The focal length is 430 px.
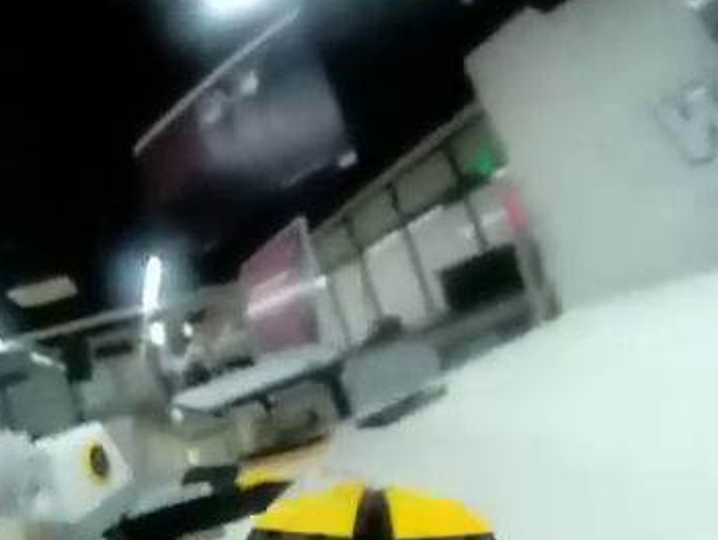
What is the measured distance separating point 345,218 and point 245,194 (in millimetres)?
4371

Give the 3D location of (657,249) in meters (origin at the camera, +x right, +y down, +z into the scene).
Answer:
(1.968, -0.152, 2.390)

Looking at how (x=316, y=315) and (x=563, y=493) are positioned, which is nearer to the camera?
(x=563, y=493)

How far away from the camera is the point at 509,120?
10.332 ft

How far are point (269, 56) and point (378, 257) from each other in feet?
13.439

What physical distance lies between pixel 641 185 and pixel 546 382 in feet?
8.346

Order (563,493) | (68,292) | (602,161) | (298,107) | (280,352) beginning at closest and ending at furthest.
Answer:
(563,493)
(298,107)
(280,352)
(602,161)
(68,292)

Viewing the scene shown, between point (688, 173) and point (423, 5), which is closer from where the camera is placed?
point (688, 173)

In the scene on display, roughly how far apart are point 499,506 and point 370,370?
2.407 metres

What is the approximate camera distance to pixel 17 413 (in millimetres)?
3399

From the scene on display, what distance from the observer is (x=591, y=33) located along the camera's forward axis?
8.120 ft

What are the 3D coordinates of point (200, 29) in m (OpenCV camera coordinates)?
(-0.978, -1.492, 2.271)

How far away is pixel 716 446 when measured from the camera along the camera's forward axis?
0.212 meters

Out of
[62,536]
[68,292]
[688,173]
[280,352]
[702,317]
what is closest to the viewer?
[62,536]

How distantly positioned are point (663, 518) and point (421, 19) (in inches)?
137.51

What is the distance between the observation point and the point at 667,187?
2.272 metres

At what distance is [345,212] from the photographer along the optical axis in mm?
5177

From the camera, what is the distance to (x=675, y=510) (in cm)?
17.6

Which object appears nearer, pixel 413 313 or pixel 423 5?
pixel 423 5

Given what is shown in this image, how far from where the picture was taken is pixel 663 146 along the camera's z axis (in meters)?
2.248

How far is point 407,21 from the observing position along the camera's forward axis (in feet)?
9.670

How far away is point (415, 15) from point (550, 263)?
7.026 feet

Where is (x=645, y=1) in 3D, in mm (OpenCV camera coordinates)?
(1947, -1864, 2075)
